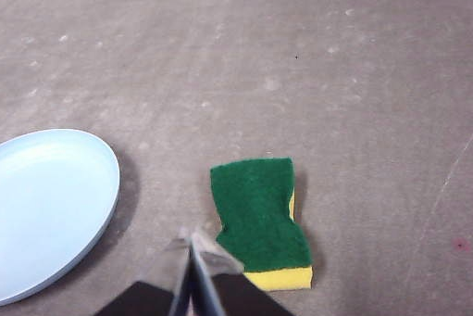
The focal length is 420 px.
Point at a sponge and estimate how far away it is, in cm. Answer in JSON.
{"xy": [260, 220], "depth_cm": 30.2}
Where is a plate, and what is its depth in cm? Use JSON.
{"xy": [13, 213], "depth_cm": 40.6}
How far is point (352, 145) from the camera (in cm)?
37.4
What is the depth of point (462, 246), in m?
0.288
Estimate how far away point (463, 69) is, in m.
0.408
